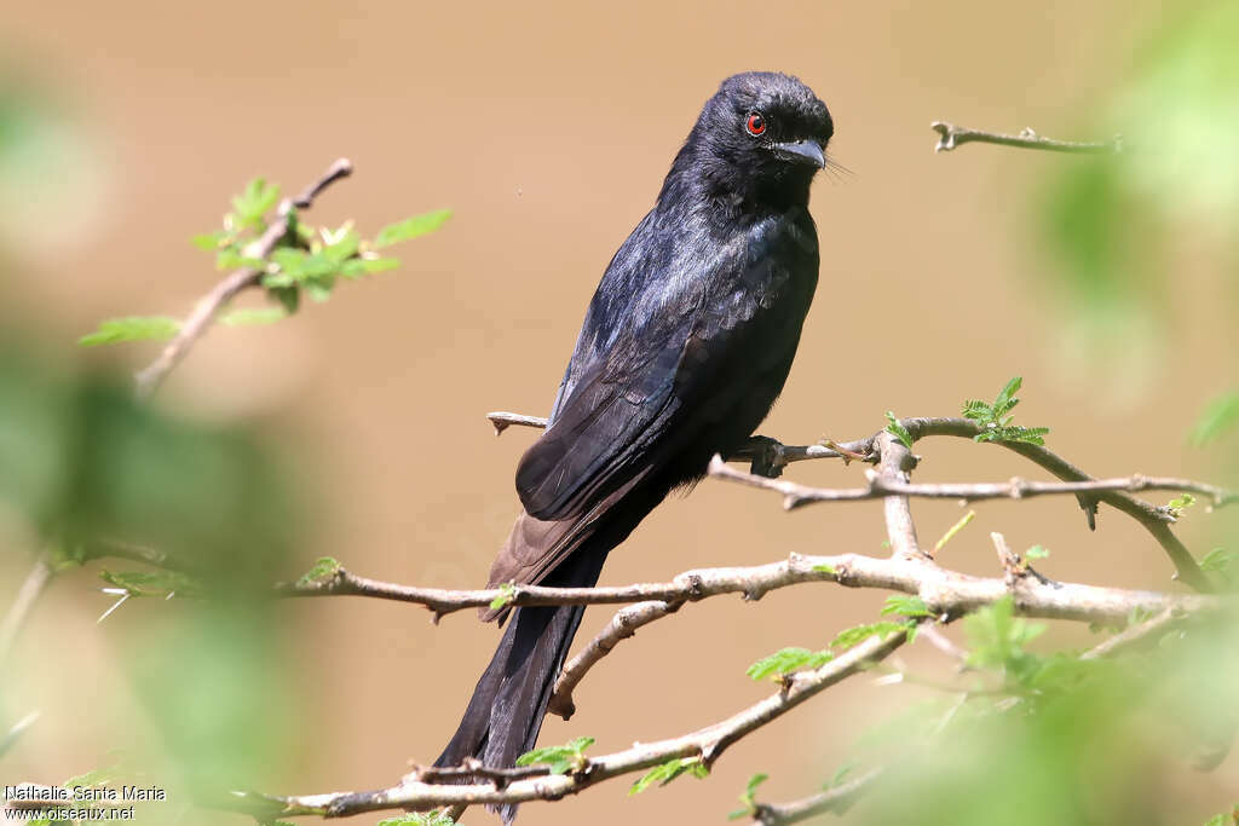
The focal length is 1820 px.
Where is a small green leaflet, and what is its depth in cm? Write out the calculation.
Pixel: (132, 329)
Edges: (79, 340), (179, 323)
Apparent size = √((179 − 79)² + (340 − 323)²) = 101 px
Actual size ≈ 3.0 cm
Distance from the camera = focal length × actual size ÷ apparent size = 1820 × 3.0 ÷ 101 = 54.1 cm
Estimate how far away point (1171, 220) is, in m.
0.478
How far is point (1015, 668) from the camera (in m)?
0.598
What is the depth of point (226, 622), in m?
0.458
